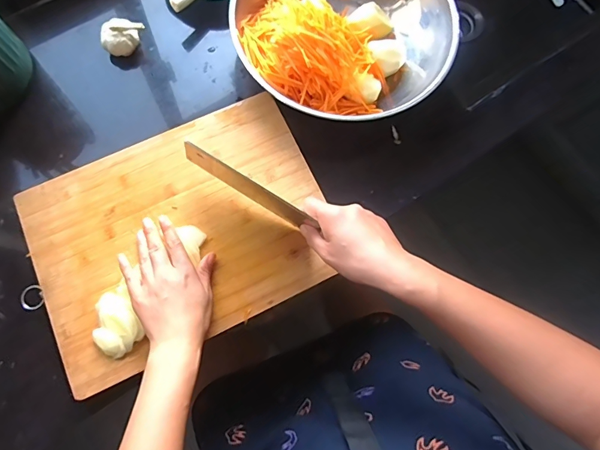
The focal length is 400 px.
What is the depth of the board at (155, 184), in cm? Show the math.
Edges: (44, 304), (319, 185)
Physical span: about 38.4 cm
Span in pixels = sqrt((319 - 44)^2 + (304 - 185)^2) = 300 px
Distance from the camera = focal length * physical span / span in pixels = 400 * 38.4 / 300 = 51.2 cm
